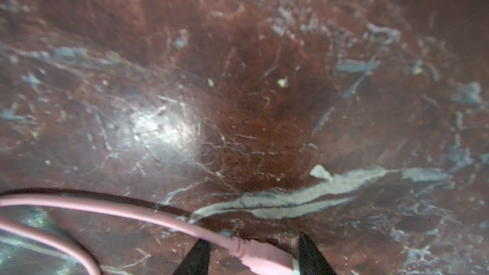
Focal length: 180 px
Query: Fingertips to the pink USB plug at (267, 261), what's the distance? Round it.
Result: 0.01 metres
